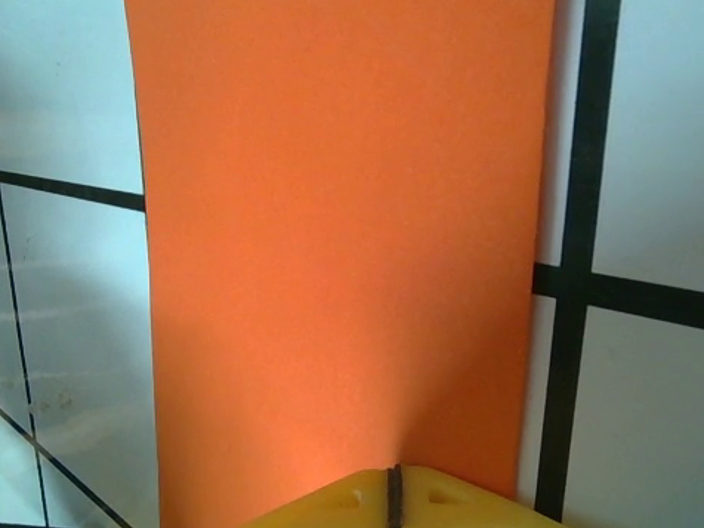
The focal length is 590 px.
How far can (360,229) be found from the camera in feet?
0.296

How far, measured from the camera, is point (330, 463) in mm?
105

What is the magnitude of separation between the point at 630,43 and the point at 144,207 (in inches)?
4.28

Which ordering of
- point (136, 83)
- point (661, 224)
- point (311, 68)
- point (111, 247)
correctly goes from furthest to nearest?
point (111, 247) → point (136, 83) → point (311, 68) → point (661, 224)

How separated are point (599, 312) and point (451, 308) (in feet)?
0.067

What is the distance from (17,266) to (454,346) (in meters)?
0.177

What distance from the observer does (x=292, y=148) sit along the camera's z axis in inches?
3.85

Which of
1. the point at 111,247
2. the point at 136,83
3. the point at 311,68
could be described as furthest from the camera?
the point at 111,247

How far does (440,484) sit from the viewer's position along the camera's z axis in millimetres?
81

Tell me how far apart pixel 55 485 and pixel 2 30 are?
155 millimetres

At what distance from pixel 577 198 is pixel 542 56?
0.017 meters

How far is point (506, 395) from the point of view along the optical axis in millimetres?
77

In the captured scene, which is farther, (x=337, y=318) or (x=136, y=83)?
(x=136, y=83)

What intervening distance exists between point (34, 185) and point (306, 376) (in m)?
0.123

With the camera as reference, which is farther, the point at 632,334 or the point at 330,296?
the point at 330,296

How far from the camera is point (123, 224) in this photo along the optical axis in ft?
0.476

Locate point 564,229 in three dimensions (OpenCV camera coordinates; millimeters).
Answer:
(25, -4, 69)

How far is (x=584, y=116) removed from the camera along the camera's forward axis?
0.065 meters

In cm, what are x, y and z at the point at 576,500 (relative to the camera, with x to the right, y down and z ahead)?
(2.9, 3.1, 7.3)

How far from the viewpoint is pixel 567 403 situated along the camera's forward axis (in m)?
0.072

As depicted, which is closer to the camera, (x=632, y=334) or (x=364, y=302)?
(x=632, y=334)

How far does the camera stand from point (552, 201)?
0.069 metres

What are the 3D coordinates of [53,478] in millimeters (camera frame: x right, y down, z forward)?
(-110, 79, 217)
